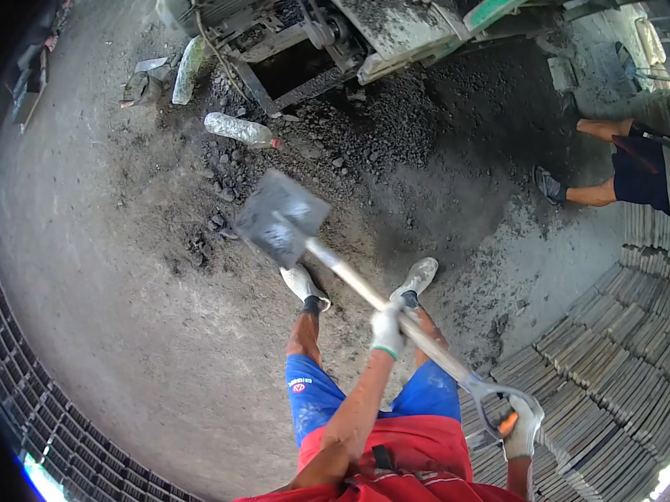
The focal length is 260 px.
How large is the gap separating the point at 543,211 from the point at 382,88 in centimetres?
100.8

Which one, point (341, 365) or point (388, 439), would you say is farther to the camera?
point (341, 365)

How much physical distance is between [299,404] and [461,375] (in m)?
0.350

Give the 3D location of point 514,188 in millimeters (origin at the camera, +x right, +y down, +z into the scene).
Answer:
(833, -302, 973)

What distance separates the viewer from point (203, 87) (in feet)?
2.579

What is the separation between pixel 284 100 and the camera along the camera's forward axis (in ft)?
2.402

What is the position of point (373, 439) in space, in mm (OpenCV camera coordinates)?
(67, 379, 413)

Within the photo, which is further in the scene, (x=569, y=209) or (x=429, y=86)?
(x=569, y=209)

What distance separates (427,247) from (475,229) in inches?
9.76

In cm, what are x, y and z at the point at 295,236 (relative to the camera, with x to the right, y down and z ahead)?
(-11.9, -4.2, 76.8)

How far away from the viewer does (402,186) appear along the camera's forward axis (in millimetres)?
962

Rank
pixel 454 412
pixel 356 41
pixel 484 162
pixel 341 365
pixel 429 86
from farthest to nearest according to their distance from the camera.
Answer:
pixel 341 365 > pixel 484 162 > pixel 429 86 > pixel 356 41 > pixel 454 412

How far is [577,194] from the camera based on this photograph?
29.09 inches

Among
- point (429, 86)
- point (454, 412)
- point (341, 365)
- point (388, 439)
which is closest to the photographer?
point (388, 439)

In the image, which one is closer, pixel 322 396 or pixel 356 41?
pixel 322 396

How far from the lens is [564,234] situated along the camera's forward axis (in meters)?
1.033

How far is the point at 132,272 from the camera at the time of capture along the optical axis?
951mm

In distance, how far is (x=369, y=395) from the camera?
0.405 meters

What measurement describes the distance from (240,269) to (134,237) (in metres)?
0.565

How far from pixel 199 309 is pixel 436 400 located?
100.5cm

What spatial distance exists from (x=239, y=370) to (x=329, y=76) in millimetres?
1332

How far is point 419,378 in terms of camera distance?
555 millimetres

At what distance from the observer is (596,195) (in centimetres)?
63.4
